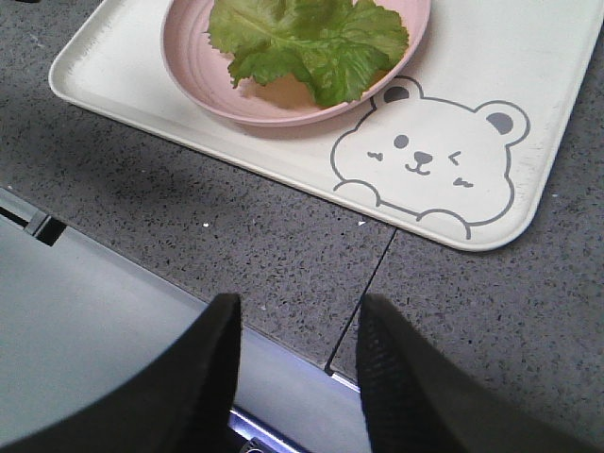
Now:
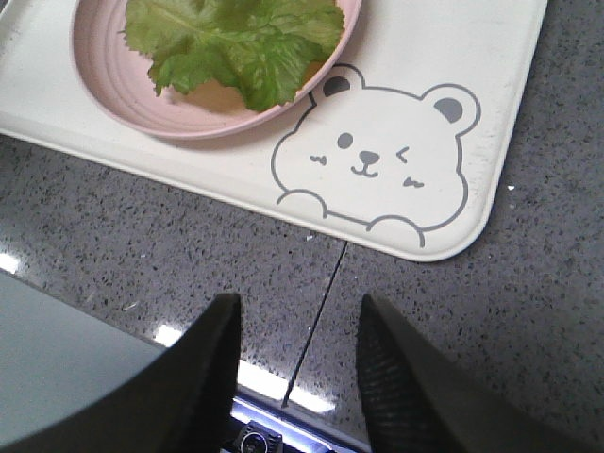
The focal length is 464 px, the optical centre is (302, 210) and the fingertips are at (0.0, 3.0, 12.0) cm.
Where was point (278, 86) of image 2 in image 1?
[347, 86]
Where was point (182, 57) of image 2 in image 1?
[262, 55]
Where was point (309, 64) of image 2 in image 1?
[376, 70]
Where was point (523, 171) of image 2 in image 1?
[567, 182]
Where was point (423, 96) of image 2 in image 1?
[476, 109]
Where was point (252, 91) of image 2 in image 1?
[321, 90]
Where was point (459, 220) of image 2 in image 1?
[504, 218]
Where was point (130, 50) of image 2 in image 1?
[213, 48]
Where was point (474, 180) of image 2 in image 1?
[520, 185]
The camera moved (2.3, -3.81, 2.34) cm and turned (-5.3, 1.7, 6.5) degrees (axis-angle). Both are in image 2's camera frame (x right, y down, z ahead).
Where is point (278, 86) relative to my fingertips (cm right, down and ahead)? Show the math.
In image 1: (347, 86)
Lens distortion: small
Corrected for the turn = (347, 86) rotated by (5.3, -1.7, -6.5) degrees = (317, 35)
Disparity in y = 35 - 86 = -51 px
Pixels from centre = 35 - 210 = -175 px
Depth = (focal length * move down - pixels from centre * move ahead) / disparity = (464 * (-3.81) - (-175) * 2.34) / (-51) = (-1767.84 - (-409.5)) / (-51) = -1358.34 / (-51) = 26.6 cm
Right of the camera = (x - centre x) * depth / focal length = (278 - 302) * 26.6 / 464 = -1.4 cm
Down from the camera = (y - centre y) * depth / focal length = (86 - 210) * 26.6 / 464 = -7.1 cm
Offset = (right, down, depth) - fingertips = (-1.4, -7.1, 26.6) - (0.0, 3.0, 12.0) = (-1.4, -10.1, 14.6) cm
Is that point where the fingertips would close? no
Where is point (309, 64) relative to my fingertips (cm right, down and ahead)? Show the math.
In image 1: (376, 70)
Lens distortion: small
Corrected for the turn = (376, 70) rotated by (5.3, -1.7, -6.5) degrees = (345, 15)
Disparity in y = 15 - 64 = -49 px
Pixels from centre = 15 - 210 = -195 px
Depth = (focal length * move down - pixels from centre * move ahead) / disparity = (464 * (-3.81) - (-195) * 2.34) / (-49) = (-1767.84 - (-456.3)) / (-49) = -1311.54 / (-49) = 26.8 cm
Right of the camera = (x - centre x) * depth / focal length = (309 - 302) * 26.8 / 464 = 0.4 cm
Down from the camera = (y - centre y) * depth / focal length = (64 - 210) * 26.8 / 464 = -8.4 cm
Offset = (right, down, depth) - fingertips = (0.4, -8.4, 26.8) - (0.0, 3.0, 12.0) = (0.4, -11.4, 14.8) cm
Is that point where the fingertips would close? no
